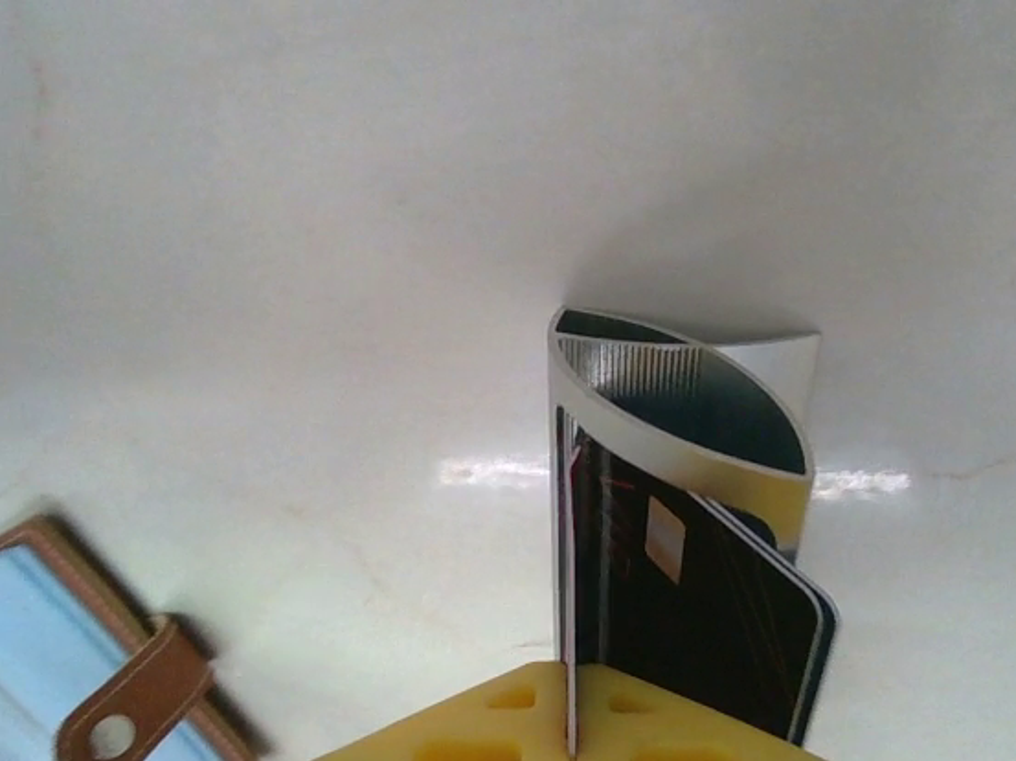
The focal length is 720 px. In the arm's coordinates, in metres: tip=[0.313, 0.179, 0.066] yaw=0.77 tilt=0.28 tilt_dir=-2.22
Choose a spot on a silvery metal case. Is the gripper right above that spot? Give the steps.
Silvery metal case: pixel (682, 460)
Where the gripper would land: (596, 641)
Offset right in the picture ≈ 0.009 m
Offset up in the picture ≈ 0.028 m
Picture right, in the arm's axes = (cos(yaw), sin(yaw)) = (cos(0.77), sin(0.77)) = (0.718, 0.696)
Picture up, in the arm's axes = (-sin(yaw), cos(yaw)) = (-0.696, 0.718)
Move = offset right × picture right + offset up × picture up = 0.009 × (0.718, 0.696) + 0.028 × (-0.696, 0.718) = (-0.013, 0.026) m
Goal = tip + move = (0.313, 0.179) + (-0.013, 0.026) = (0.300, 0.205) m
Distance to move = √((-0.013)² + 0.026²) = 0.029 m
Lined up (within 0.02 m)? 0.029 ≥ 0.02, so no
